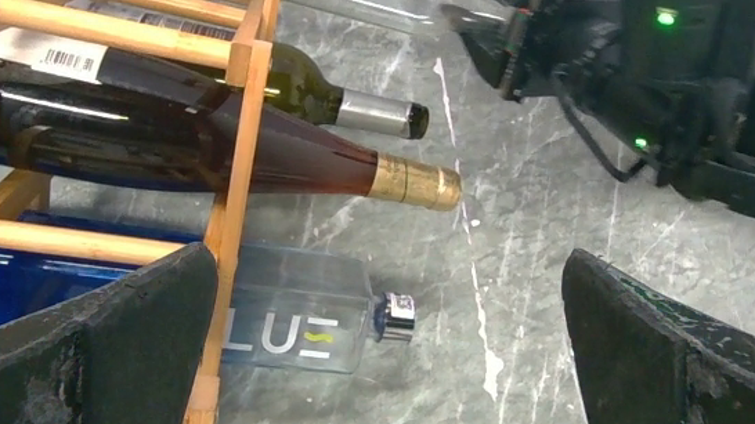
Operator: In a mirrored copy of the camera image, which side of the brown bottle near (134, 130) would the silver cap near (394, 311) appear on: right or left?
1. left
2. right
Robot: 1.
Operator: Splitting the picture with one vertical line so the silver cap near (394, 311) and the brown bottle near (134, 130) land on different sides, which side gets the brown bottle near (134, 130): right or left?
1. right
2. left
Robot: 2.
